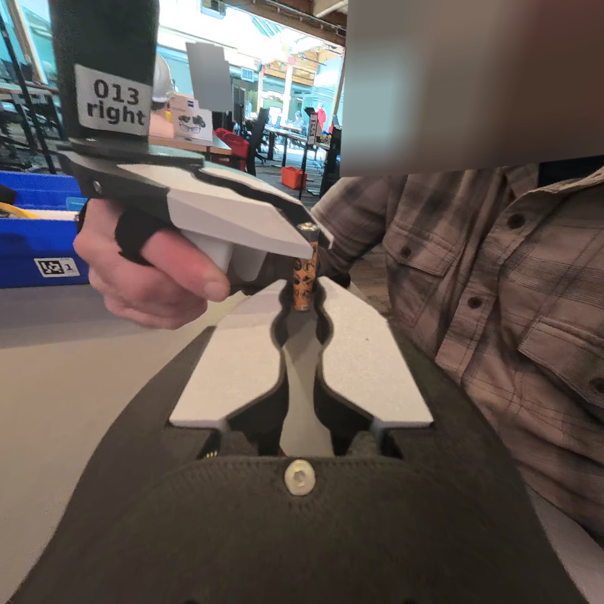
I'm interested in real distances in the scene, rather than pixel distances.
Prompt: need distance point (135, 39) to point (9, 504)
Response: 312 mm.

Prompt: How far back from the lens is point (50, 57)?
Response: 4422 mm.

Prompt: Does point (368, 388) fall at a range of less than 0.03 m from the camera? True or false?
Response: False.

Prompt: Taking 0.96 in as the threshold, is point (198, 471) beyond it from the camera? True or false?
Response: True.

